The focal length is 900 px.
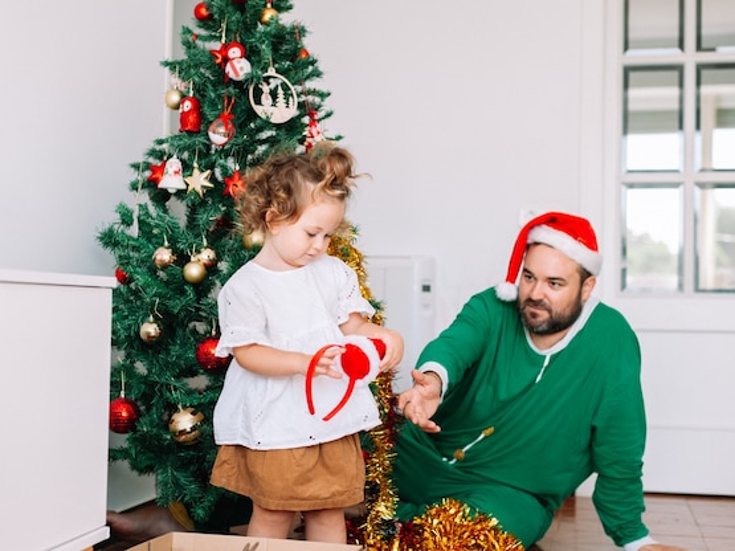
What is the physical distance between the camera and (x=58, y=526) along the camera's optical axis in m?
1.64

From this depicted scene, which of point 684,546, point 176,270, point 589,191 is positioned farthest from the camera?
point 589,191

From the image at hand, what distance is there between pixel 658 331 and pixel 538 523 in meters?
1.24

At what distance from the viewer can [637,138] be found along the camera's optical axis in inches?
135

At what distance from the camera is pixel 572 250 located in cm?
233

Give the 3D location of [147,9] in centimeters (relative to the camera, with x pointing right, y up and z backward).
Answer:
(-66, 80, -270)

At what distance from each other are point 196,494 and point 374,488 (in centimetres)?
43

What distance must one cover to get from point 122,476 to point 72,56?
3.88 feet

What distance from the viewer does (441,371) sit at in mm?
2172

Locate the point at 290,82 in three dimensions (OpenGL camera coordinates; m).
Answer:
(-0.19, 0.48, -2.23)

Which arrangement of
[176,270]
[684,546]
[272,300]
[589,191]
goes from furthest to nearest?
[589,191]
[684,546]
[176,270]
[272,300]

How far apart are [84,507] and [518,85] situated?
2296 millimetres

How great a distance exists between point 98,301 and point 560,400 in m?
1.22

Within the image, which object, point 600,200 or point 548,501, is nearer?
point 548,501

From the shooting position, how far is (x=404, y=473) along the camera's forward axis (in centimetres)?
252

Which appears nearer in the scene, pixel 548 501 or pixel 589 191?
pixel 548 501

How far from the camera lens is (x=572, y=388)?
7.67 ft

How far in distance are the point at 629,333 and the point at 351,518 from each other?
0.88 meters

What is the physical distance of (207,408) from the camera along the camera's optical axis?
2.17m

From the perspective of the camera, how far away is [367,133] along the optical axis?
3.49 m

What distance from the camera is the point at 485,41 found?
11.2 ft

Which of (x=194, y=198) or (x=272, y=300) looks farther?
(x=194, y=198)

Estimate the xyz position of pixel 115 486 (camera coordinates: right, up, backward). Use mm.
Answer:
(-717, -602, -2566)
